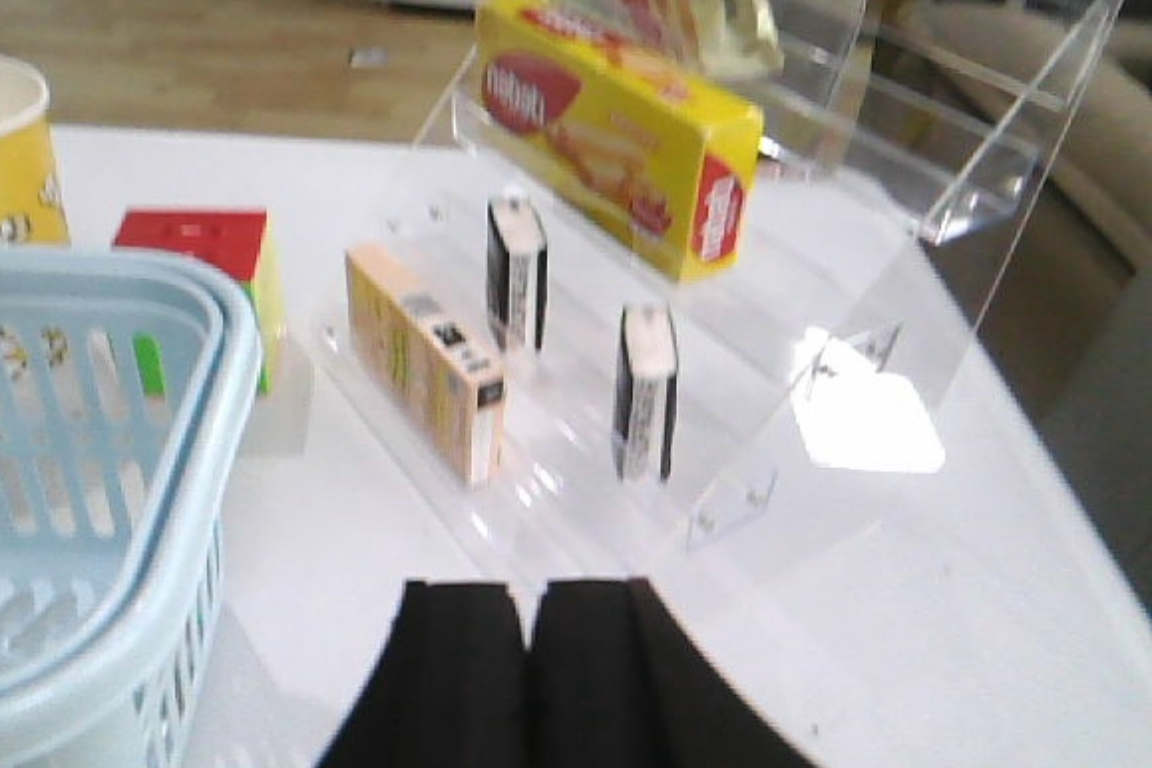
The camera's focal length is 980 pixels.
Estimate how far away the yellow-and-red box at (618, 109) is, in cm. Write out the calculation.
Physical size ≈ 8.7 cm
Endpoints: (571, 199), (650, 50)
Size in pixels = √((650 − 571)² + (199 − 50)²) = 169 px
Distance = focal length × physical size ÷ size in pixels = 980 × 8.7 ÷ 169 = 50.4 cm
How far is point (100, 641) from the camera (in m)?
0.270
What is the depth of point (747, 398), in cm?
65.8
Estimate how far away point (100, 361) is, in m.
0.433
